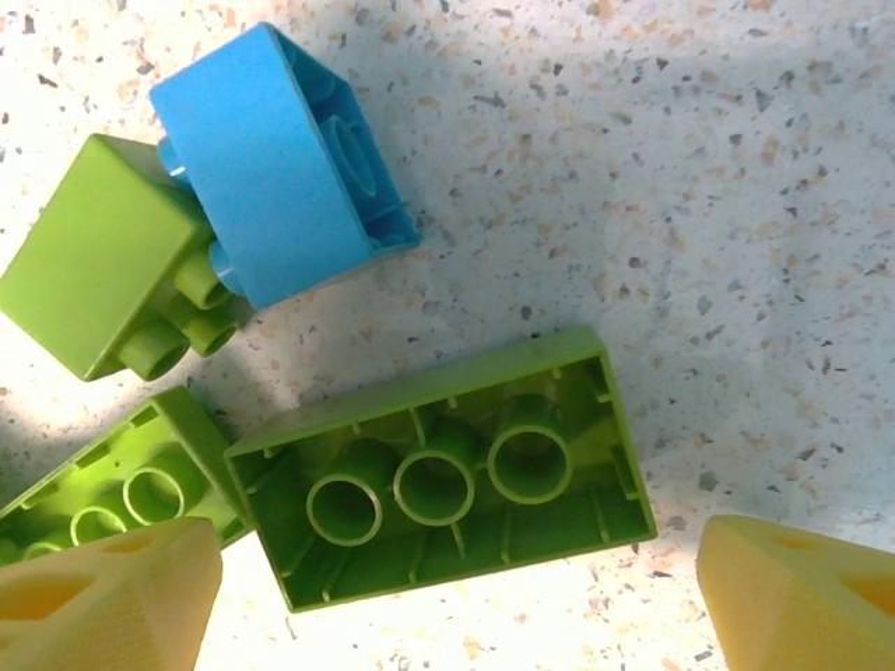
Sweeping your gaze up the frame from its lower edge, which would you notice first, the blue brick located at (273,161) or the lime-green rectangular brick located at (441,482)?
The lime-green rectangular brick.

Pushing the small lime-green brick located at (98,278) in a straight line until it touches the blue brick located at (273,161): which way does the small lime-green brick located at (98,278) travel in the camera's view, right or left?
Right.

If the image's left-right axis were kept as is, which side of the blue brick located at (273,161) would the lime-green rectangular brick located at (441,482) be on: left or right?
Right.

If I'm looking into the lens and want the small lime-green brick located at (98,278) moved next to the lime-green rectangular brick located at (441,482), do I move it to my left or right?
Left.

